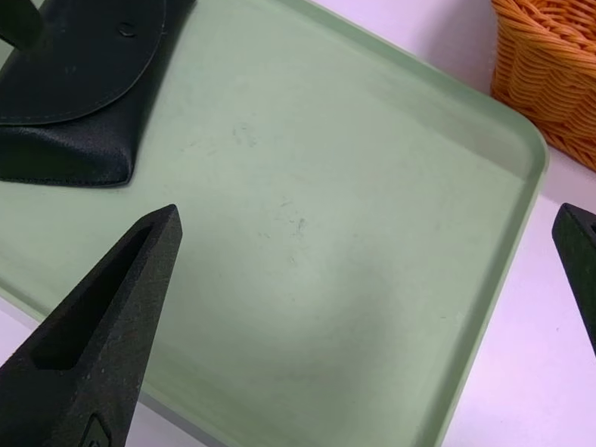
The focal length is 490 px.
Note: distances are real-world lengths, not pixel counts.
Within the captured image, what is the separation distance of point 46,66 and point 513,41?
24.8cm

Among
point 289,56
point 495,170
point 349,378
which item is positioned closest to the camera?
point 349,378

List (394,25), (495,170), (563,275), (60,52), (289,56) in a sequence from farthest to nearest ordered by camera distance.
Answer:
(394,25), (289,56), (495,170), (563,275), (60,52)

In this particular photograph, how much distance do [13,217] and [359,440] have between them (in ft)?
0.638

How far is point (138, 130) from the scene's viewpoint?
26.4cm

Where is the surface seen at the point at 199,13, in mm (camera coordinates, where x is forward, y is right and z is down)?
(340, -66, -141)

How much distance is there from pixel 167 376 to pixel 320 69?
0.215m

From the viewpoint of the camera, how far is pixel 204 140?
0.934ft

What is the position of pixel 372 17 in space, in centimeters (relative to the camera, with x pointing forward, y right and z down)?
(37.1, 5.7, -15.5)

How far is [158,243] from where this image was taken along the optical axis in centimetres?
10.6

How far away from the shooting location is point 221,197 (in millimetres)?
267

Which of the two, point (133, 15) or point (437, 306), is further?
point (133, 15)

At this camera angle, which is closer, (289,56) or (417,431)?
(417,431)

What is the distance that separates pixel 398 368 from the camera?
230 millimetres

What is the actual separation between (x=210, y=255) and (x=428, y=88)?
0.630 ft

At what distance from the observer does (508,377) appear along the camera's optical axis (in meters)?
0.238

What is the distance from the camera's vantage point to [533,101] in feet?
0.999

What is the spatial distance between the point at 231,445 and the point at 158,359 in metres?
0.050

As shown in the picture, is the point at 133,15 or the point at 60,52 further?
the point at 133,15

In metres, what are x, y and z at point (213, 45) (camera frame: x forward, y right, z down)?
(0.326, -0.054, -0.116)

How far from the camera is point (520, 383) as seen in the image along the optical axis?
9.33 inches

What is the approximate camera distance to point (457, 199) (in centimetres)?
29.0

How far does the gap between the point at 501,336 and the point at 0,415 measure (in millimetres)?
238
